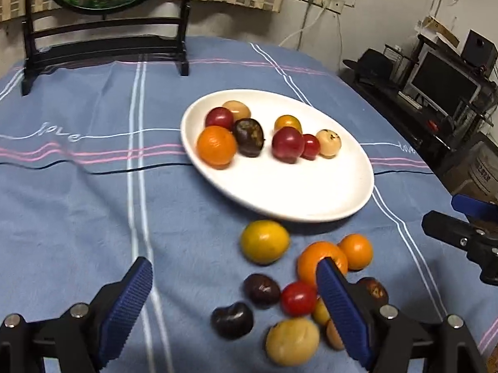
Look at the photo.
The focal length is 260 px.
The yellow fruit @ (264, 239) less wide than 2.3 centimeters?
Nope.
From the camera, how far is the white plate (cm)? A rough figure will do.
Around 30 centimeters.
